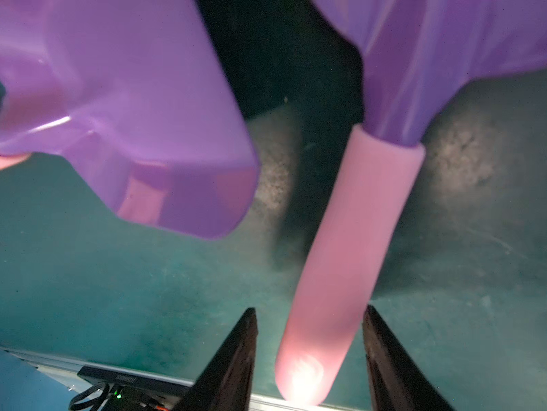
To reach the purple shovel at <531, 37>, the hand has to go right.
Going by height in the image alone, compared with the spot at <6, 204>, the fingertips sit lower.
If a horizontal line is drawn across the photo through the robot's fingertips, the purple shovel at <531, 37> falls above it.
